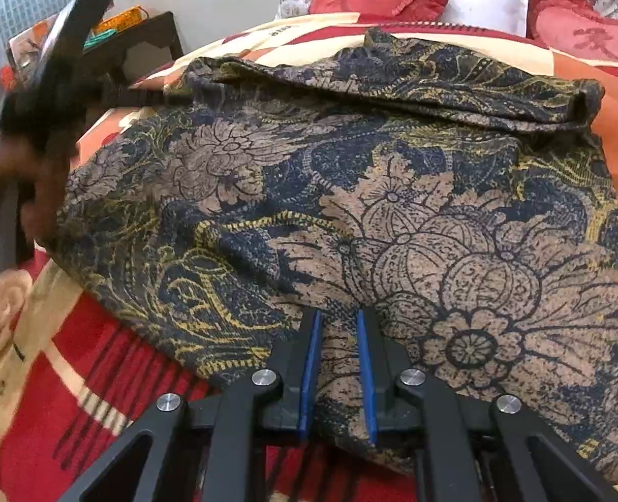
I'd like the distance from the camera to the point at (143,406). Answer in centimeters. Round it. 11 cm.
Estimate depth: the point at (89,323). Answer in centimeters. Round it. Roughly 15 cm.
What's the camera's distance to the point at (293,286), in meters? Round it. Roughly 0.13 m.
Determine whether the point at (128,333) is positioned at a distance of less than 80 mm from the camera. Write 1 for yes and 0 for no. 0
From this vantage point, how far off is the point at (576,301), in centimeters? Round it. The camera is 8 cm from the point at (576,301).
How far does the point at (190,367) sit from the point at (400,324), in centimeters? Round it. Approximately 9 cm.
